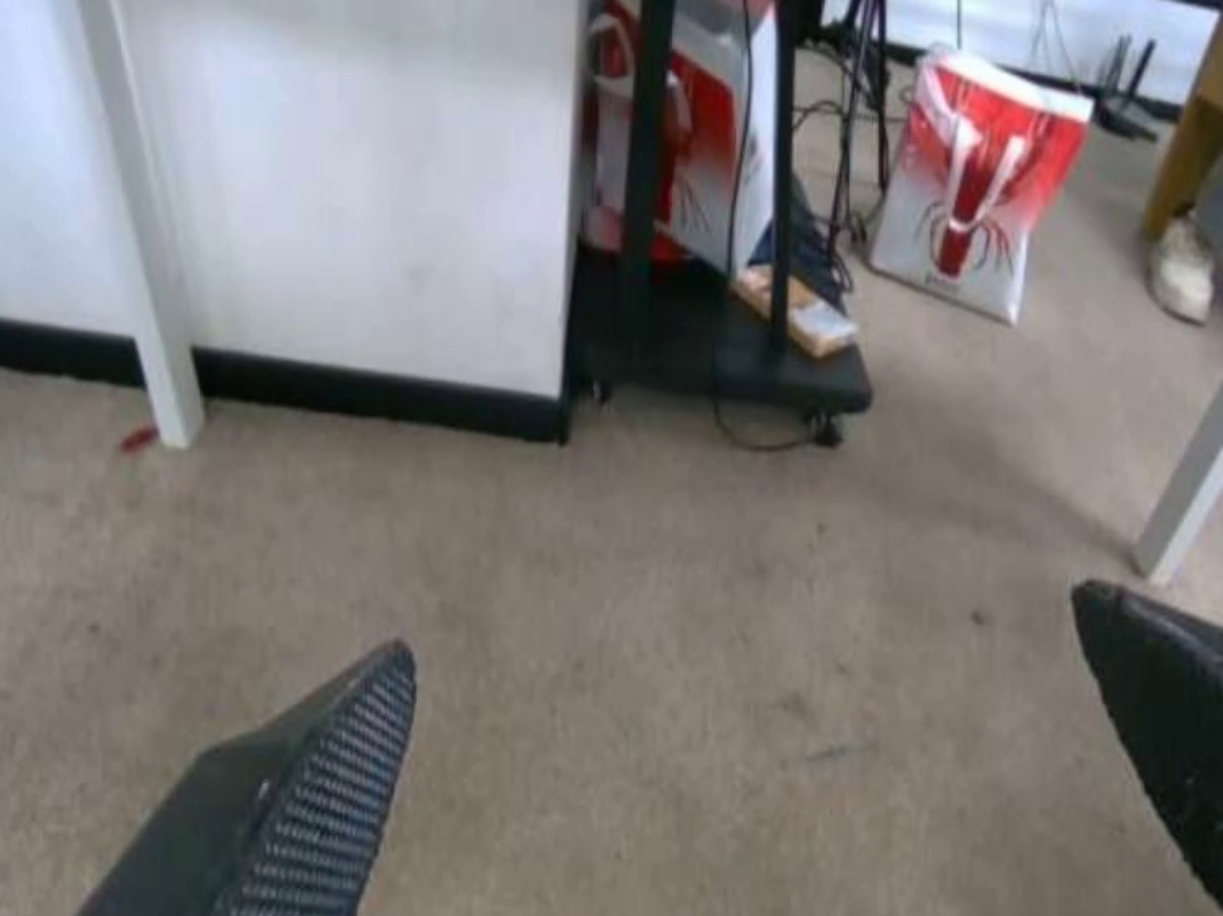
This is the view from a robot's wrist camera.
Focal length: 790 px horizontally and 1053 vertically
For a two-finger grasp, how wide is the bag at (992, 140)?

That'd be about 26 cm.

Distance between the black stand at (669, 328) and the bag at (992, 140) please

They're about 68 cm apart.

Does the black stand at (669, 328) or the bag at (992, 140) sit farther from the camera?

the bag

